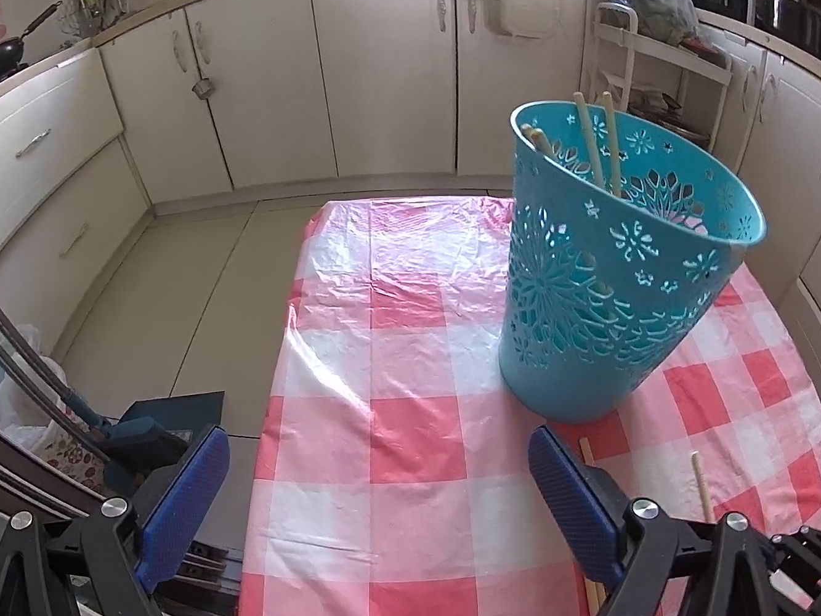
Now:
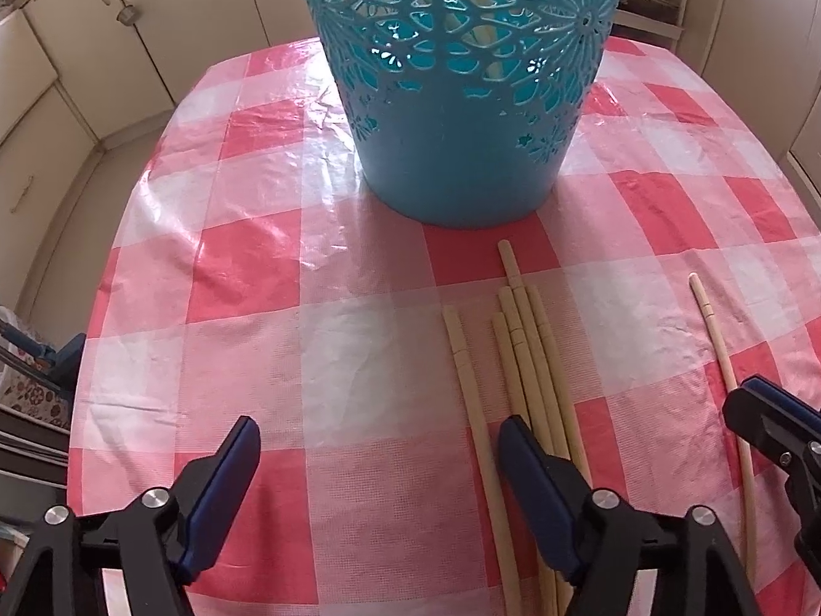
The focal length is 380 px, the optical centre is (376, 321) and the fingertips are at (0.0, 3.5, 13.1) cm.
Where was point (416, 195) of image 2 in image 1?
[548, 403]
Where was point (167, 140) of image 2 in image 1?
[307, 287]
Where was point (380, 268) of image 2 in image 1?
[520, 453]
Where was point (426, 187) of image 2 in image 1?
[560, 402]
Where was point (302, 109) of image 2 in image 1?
[438, 290]
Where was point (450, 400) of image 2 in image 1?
[563, 543]
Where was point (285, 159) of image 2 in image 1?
[433, 343]
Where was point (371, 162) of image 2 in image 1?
[521, 375]
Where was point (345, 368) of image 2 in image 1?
[501, 524]
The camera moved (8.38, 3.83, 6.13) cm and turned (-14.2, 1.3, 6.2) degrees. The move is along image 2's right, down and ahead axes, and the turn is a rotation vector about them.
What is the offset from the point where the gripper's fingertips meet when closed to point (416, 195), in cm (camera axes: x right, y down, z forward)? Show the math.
Same point in image 1: (548, 403)
Lens distortion: too large to triangulate
Estimated depth ≈ 15.1 cm
Right of the camera ≈ 1.6 cm
Down from the camera ≈ -5.2 cm
Offset = (right, down, depth) - fingertips = (1.6, -5.2, 15.1) - (0.0, 3.5, 13.1) = (1.6, -8.7, 2.0) cm
Between the fingers? no
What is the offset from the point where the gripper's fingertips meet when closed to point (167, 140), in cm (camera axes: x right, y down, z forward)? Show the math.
Same point in image 1: (307, 287)
Lens distortion: too large to triangulate
Estimated depth ≈ 22.6 cm
Right of the camera ≈ -15.4 cm
Down from the camera ≈ -13.4 cm
Offset = (right, down, depth) - fingertips = (-15.4, -13.4, 22.6) - (0.0, 3.5, 13.1) = (-15.4, -16.9, 9.5) cm
Between the fingers? no
